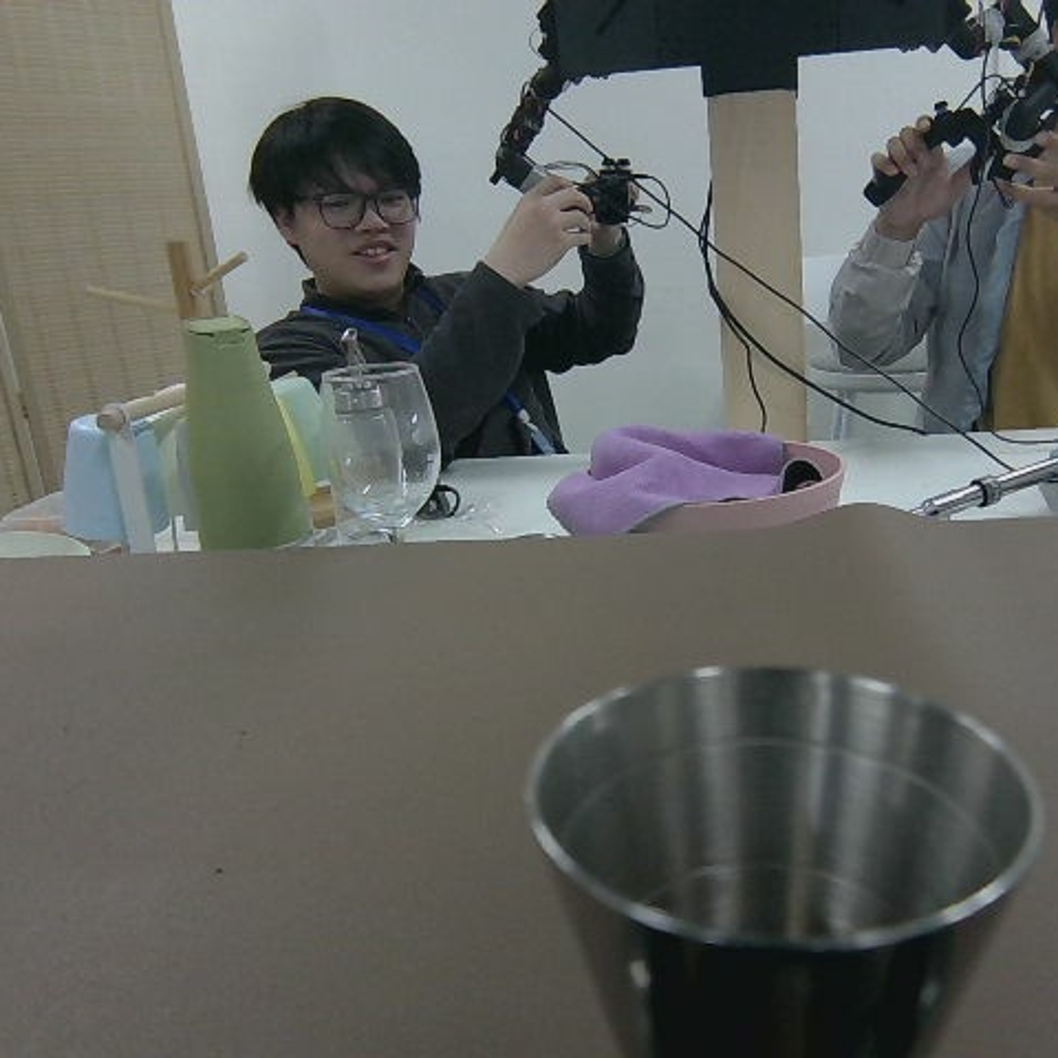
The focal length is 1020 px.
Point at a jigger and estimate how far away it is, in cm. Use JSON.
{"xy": [785, 849], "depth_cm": 22.4}
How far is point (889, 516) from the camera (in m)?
0.573
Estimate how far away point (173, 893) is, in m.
0.293
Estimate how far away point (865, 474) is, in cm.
108.5
